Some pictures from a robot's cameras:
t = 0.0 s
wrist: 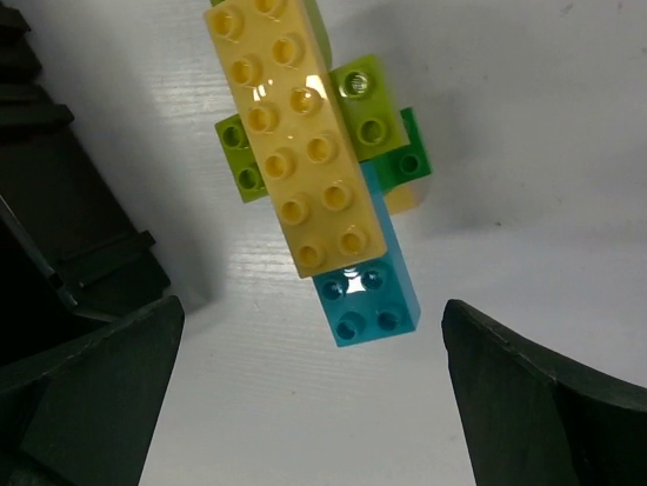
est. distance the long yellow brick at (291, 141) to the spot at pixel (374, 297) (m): 0.063
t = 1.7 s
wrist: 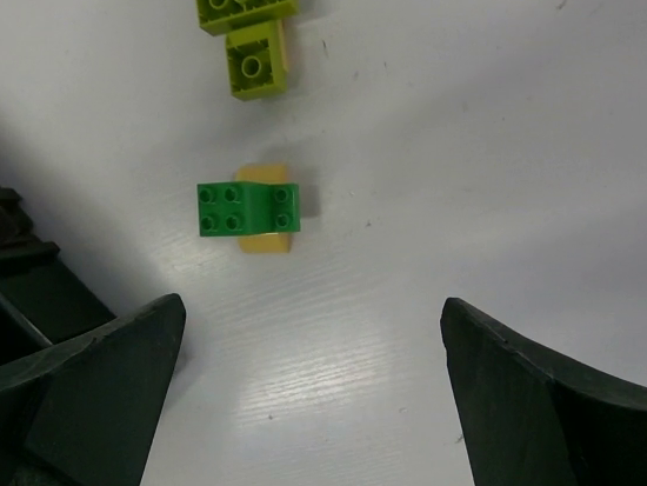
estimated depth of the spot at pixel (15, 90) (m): 0.387
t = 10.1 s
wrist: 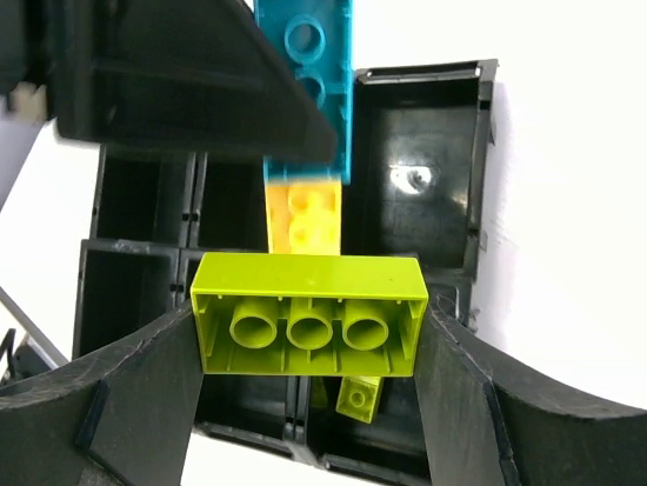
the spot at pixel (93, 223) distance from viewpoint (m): 0.450
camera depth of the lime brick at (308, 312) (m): 0.126
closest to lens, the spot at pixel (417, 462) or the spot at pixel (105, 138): spot at pixel (105, 138)
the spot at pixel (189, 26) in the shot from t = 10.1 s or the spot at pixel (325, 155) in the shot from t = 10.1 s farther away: spot at pixel (325, 155) in the shot from t = 10.1 s
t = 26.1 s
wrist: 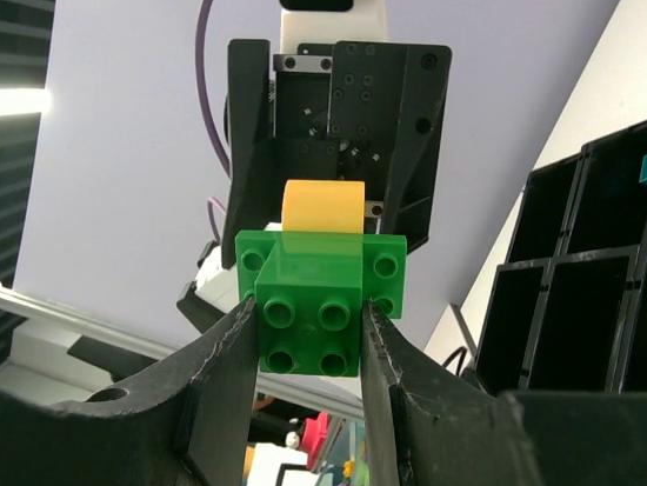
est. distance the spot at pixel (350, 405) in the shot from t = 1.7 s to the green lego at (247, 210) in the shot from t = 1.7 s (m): 0.160
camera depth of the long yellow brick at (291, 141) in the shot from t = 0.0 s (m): 0.155
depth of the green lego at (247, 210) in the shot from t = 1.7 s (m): 0.268
